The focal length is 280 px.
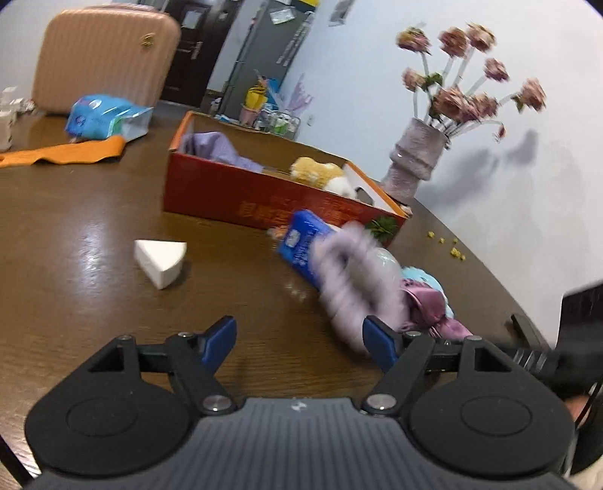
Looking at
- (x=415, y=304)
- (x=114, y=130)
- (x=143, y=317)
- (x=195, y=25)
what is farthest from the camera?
(x=195, y=25)

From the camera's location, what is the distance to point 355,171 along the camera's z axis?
0.527 m

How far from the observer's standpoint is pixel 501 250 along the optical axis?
645 mm

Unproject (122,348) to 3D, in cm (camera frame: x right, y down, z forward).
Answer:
(-6.3, 3.4, 8.1)

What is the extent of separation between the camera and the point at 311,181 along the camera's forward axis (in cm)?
48.2

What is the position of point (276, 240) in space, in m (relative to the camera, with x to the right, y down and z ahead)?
(-0.029, -0.013, 0.331)

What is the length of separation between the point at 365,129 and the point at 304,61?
1521 millimetres

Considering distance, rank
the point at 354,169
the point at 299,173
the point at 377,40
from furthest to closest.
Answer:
the point at 377,40 > the point at 354,169 > the point at 299,173

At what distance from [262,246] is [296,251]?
0.043 meters

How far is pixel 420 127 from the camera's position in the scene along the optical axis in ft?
2.173

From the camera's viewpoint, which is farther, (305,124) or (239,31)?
(239,31)

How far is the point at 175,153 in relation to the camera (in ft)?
0.829

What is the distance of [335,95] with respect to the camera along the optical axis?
164.0 cm

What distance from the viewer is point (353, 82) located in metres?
1.476

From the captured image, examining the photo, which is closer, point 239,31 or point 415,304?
point 415,304

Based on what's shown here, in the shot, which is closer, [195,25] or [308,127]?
[308,127]

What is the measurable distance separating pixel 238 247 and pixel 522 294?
72.0cm

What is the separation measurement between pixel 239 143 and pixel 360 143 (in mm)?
1039

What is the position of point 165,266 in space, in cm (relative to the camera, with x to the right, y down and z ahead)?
(-10.3, 1.1, 19.7)

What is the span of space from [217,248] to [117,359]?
200mm

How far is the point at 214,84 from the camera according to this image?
3.880 m

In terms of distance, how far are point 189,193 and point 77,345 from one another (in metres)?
0.197

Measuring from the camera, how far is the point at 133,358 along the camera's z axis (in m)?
0.075
